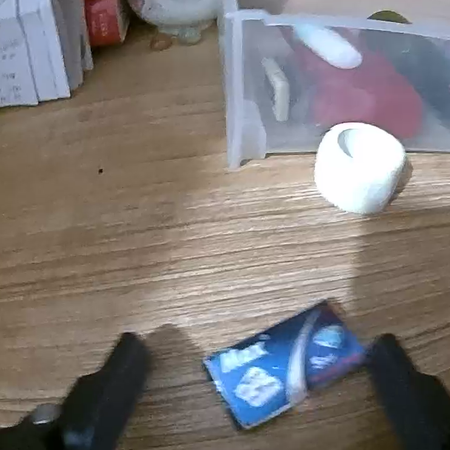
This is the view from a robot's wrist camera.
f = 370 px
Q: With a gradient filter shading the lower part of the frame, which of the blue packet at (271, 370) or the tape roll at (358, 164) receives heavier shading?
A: the blue packet
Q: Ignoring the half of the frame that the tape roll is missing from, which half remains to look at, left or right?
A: right
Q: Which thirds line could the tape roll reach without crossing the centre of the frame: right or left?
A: right
